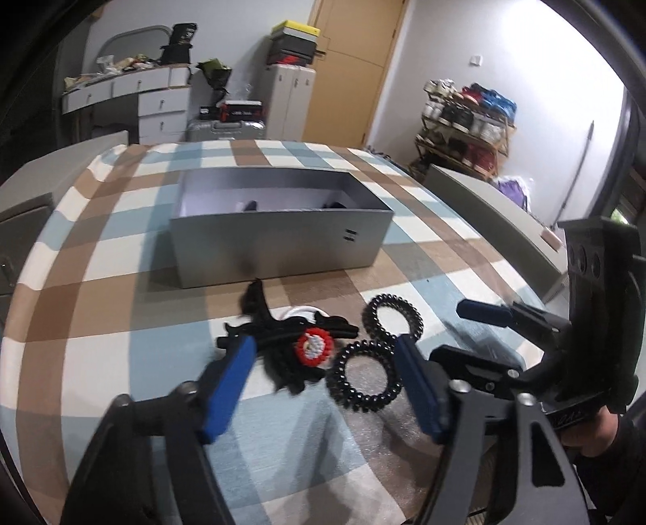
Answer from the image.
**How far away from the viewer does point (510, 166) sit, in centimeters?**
114

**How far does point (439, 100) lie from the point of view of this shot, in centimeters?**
127

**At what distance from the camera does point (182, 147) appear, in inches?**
17

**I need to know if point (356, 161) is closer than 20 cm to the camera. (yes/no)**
no

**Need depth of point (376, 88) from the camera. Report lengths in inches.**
75

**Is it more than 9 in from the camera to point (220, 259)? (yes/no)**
no

